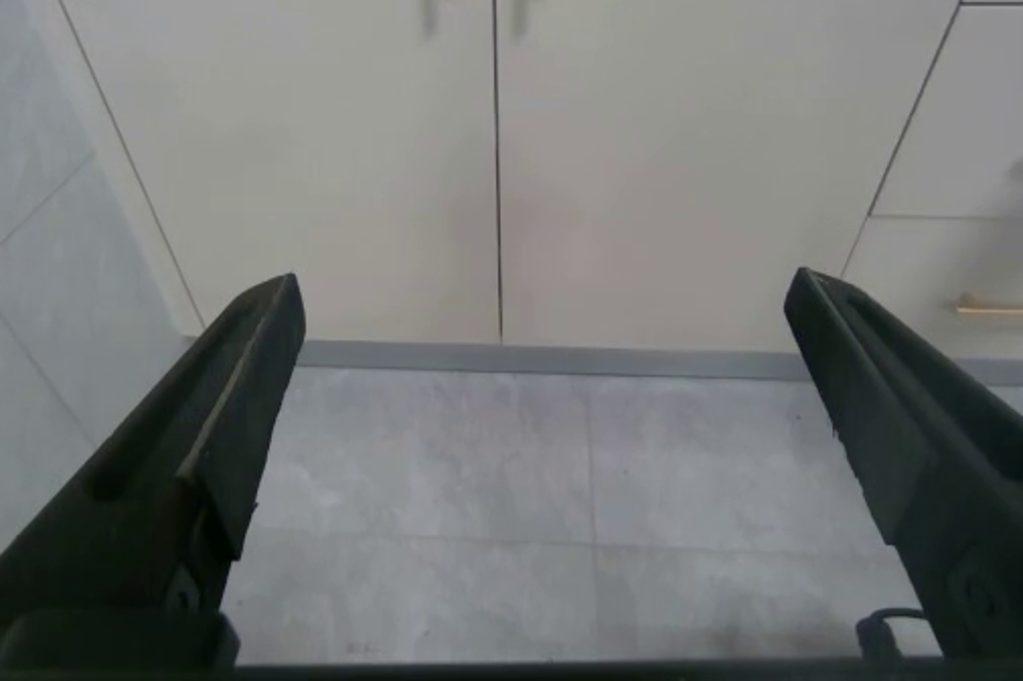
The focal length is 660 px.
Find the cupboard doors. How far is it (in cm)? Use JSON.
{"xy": [667, 134], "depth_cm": 69.3}
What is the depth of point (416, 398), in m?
1.012
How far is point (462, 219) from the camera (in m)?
0.782
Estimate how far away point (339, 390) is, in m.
1.030
